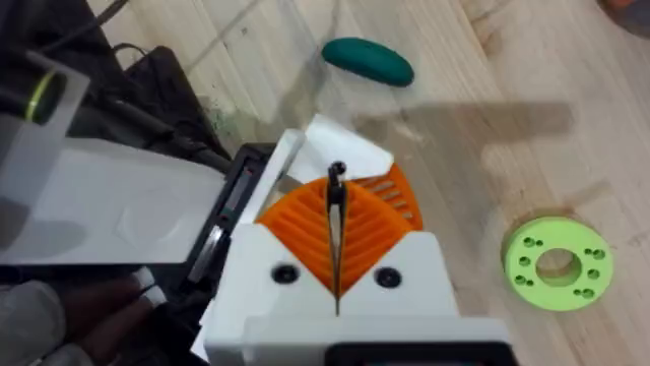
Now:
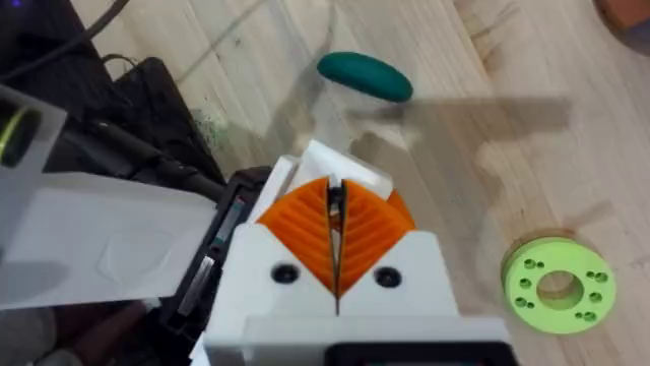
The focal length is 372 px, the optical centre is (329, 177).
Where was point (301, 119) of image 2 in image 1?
[306, 104]
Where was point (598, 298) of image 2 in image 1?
[596, 275]
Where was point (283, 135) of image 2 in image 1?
[288, 120]
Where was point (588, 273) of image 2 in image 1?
[586, 251]
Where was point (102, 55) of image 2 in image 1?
[112, 44]
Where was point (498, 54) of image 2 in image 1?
[497, 38]
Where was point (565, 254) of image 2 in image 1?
[563, 232]
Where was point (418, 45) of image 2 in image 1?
[420, 30]
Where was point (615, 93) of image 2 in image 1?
[612, 74]
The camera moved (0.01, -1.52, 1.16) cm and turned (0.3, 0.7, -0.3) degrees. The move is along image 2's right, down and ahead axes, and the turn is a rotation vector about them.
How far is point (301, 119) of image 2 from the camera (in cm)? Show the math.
Same point in image 1: (306, 104)
Lens distortion: small
Corrected for the turn = (306, 104) rotated by (-0.3, -0.7, 0.3) degrees = (302, 106)
Shift in y = 106 - 119 = -13 px
Pixels from centre = 106 - 177 = -71 px
Depth = (focal length × move down - pixels from centre × move ahead) / shift = (372 × (-1.52) - (-71) × 1.16) / (-13) = (-565.44 - (-82.36)) / (-13) = -483.08 / (-13) = 37.2 cm
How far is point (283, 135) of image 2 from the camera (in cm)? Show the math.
Same point in image 1: (288, 120)
Lens distortion: small
Corrected for the turn = (288, 120) rotated by (-0.3, -0.7, 0.3) degrees = (284, 122)
Shift in y = 122 - 135 = -13 px
Pixels from centre = 122 - 177 = -55 px
Depth = (focal length × move down - pixels from centre × move ahead) / shift = (372 × (-1.52) - (-55) × 1.16) / (-13) = (-565.44 - (-63.8)) / (-13) = -501.64 / (-13) = 38.6 cm
